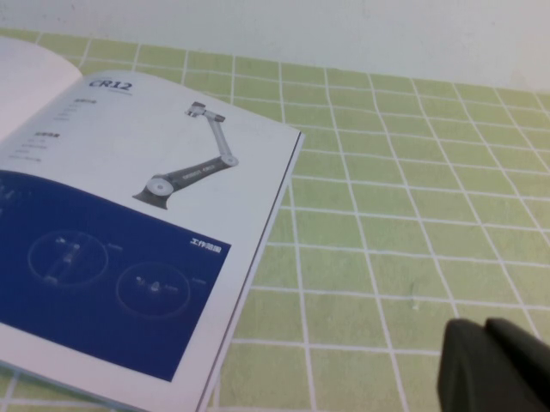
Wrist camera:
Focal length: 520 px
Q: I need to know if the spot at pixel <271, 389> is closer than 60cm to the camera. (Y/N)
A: Y
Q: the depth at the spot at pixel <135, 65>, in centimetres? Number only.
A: 48.9
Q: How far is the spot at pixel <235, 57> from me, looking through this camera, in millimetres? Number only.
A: 533
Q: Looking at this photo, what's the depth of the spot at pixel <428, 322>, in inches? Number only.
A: 12.7
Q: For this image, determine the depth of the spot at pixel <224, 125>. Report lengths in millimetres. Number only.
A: 430
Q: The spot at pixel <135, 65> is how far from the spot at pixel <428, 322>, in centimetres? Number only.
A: 34.7
